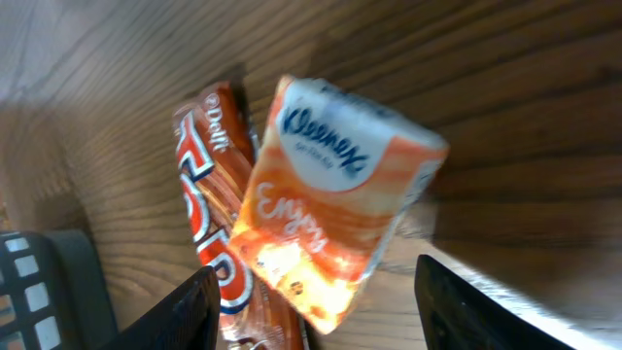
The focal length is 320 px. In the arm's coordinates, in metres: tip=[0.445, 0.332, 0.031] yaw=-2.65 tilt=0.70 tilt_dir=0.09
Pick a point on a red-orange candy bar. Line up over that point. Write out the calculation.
Red-orange candy bar: pixel (210, 210)
Going straight down, the gripper lands at: (324, 278)
Error right in the picture ≈ -0.061 m
Error up in the picture ≈ 0.011 m
Picture right, in the arm's axes = (cos(yaw), sin(yaw)) = (cos(-2.65), sin(-2.65)) = (-0.882, -0.472)
Picture up, in the arm's axes = (-sin(yaw), cos(yaw)) = (0.472, -0.882)
Move = error right × picture right + error up × picture up = -0.061 × (-0.882, -0.472) + 0.011 × (0.472, -0.882) = (0.059, 0.019) m
New position = tip + move = (0.445, 0.332) + (0.059, 0.019) = (0.504, 0.351) m
Distance to move = √(0.059² + 0.019²) = 0.062 m
Lined up before the move (within 0.02 m)? 0.062 ≥ 0.02, so no
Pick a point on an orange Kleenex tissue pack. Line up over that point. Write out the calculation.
Orange Kleenex tissue pack: pixel (330, 214)
Going straight down, the gripper lands at: (324, 278)
Error right in the picture ≈ 0.004 m
Error up in the picture ≈ 0.022 m
Picture right, in the arm's axes = (cos(yaw), sin(yaw)) = (cos(-2.65), sin(-2.65)) = (-0.882, -0.472)
Picture up, in the arm's axes = (-sin(yaw), cos(yaw)) = (0.472, -0.882)
Move = error right × picture right + error up × picture up = 0.004 × (-0.882, -0.472) + 0.022 × (0.472, -0.882) = (0.007, -0.021) m
New position = tip + move = (0.445, 0.332) + (0.007, -0.021) = (0.452, 0.311) m
Distance to move = √(0.007² + (-0.021)²) = 0.022 m
Lined up before the move (within 0.02 m)? 0.022 ≥ 0.02, so no
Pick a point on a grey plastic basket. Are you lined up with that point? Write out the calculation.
Grey plastic basket: pixel (40, 282)
Going straight down, the gripper lands at: (324, 278)
Error right in the picture ≈ -0.281 m
Error up in the picture ≈ -0.089 m
Picture right, in the arm's axes = (cos(yaw), sin(yaw)) = (cos(-2.65), sin(-2.65)) = (-0.882, -0.472)
Picture up, in the arm's axes = (-sin(yaw), cos(yaw)) = (0.472, -0.882)
Move = error right × picture right + error up × picture up = -0.281 × (-0.882, -0.472) + (-0.089) × (0.472, -0.882) = (0.206, 0.211) m
New position = tip + move = (0.445, 0.332) + (0.206, 0.211) = (0.651, 0.543) m
Distance to move = √(0.206² + 0.211²) = 0.295 m
Lined up (within 0.02 m)? 0.295 ≥ 0.02, so no
